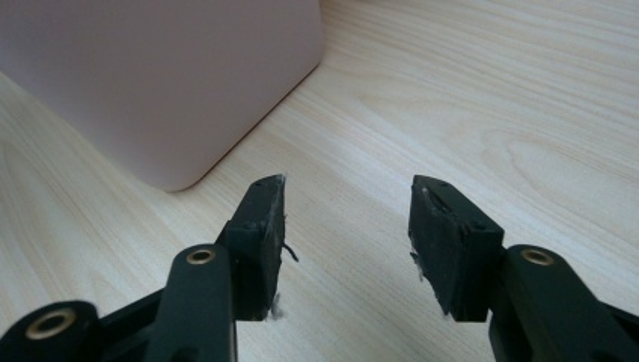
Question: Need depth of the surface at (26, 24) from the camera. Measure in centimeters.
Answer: I'd say 9.7 cm.

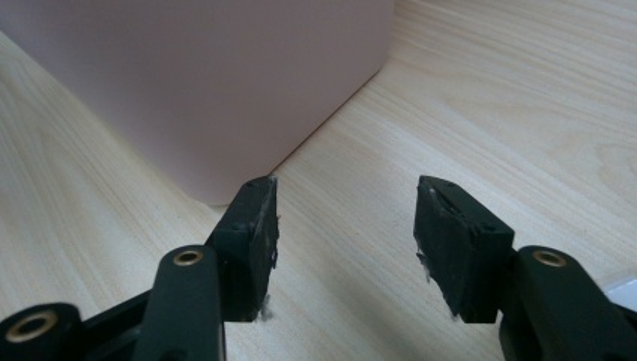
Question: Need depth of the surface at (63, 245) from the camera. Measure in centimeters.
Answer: I'd say 16.7 cm.

